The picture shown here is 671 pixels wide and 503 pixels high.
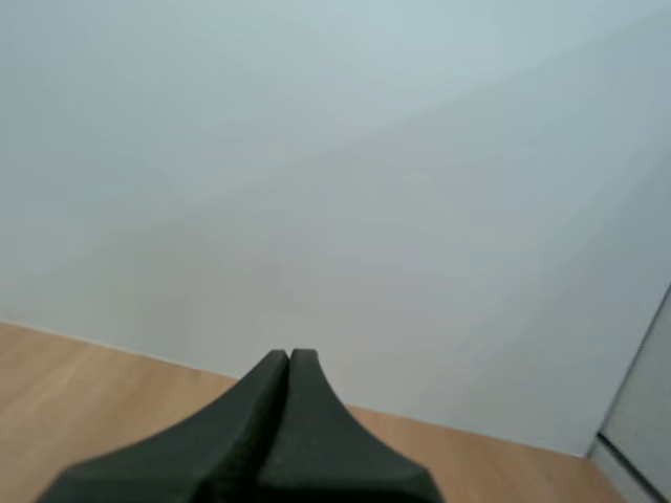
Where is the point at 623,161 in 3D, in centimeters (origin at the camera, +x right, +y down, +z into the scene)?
(32.2, -10.6, 45.5)

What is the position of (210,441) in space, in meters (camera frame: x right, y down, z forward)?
(-0.019, 0.028, 0.061)

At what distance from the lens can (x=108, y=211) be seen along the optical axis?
0.457m

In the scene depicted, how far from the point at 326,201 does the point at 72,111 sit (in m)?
0.286

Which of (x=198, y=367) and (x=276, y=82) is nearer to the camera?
(x=276, y=82)

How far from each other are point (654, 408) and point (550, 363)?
12.5 cm

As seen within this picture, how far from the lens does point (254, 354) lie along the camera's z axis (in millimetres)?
503

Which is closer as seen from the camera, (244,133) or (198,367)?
(244,133)

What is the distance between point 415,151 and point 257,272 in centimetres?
22.6

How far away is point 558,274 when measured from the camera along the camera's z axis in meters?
0.483

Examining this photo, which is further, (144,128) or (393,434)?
(393,434)

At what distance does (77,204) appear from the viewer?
45.5 centimetres

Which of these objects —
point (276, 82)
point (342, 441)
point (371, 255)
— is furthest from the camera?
point (371, 255)

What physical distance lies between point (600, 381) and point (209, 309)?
0.505 m

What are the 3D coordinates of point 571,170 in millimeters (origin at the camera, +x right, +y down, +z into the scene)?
(264, -97, 455)

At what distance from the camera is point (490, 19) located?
16.26 inches

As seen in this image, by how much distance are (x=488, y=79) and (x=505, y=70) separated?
0.81 inches

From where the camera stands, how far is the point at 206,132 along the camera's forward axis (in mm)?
435

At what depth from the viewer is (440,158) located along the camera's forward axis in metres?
0.447

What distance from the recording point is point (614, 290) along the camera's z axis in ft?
1.610

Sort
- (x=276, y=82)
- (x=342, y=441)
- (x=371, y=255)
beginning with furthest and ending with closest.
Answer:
(x=371, y=255)
(x=276, y=82)
(x=342, y=441)

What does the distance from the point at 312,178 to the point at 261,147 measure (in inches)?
2.55

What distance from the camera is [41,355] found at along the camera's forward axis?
450 mm
